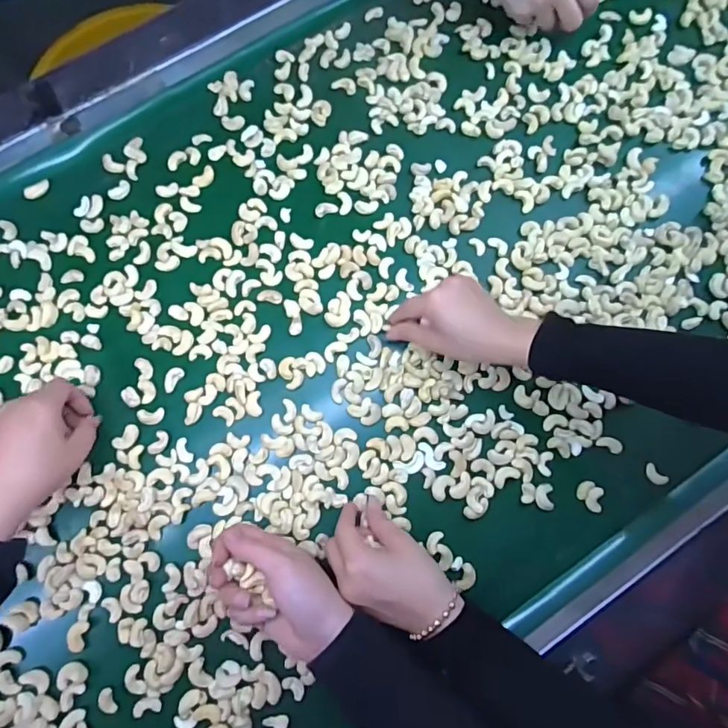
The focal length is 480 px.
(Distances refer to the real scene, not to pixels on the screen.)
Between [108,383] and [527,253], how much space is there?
17.61 inches

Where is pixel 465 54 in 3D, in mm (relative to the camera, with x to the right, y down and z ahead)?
(118, -359, 553)

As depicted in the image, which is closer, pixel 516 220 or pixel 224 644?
pixel 224 644

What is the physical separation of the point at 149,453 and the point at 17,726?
0.250 metres

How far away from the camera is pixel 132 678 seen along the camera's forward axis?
1.385ft

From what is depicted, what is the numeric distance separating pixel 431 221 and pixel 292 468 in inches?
11.62

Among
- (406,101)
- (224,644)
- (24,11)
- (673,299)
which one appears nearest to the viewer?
(224,644)

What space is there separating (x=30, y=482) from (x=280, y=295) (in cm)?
26.6

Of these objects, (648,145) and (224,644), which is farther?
(648,145)

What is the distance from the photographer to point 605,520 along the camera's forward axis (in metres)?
0.459

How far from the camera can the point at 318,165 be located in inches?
20.60

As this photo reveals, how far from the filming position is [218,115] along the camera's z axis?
53.2cm

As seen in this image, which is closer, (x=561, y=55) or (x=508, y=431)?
(x=508, y=431)

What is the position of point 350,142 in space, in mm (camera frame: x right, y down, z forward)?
(-14, -246, 528)

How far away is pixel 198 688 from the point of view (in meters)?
0.420

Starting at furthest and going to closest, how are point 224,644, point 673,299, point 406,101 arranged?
point 406,101 > point 673,299 > point 224,644

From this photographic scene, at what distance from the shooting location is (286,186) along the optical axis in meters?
0.519

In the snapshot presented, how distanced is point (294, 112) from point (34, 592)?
548 millimetres

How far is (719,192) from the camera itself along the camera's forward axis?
0.511m

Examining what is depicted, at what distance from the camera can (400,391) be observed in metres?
0.475

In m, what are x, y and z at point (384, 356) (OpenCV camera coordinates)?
(0.021, -0.007, 0.480)

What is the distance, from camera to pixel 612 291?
19.40 inches

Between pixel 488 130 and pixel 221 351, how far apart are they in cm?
38.0
